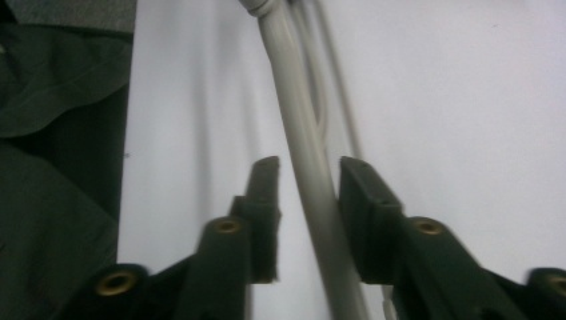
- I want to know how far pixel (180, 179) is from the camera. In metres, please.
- 0.193 metres
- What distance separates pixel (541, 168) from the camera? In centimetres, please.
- 25.4 centimetres
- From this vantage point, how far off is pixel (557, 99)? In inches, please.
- 11.3 inches
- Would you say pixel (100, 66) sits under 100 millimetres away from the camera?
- No
